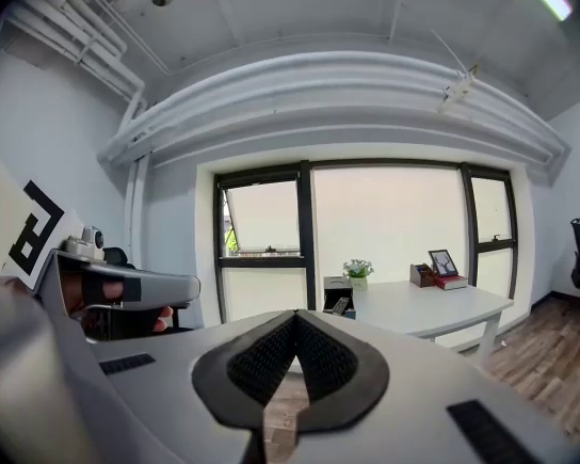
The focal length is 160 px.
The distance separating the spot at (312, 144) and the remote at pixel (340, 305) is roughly 1073 millimetres.
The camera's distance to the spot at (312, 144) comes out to 1099 millimetres.
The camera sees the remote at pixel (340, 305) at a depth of 656 millimetres.
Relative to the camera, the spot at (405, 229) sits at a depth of 1251 millimetres.
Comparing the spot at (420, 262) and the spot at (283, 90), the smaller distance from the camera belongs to the spot at (283, 90).
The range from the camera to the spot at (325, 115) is 1085 millimetres.
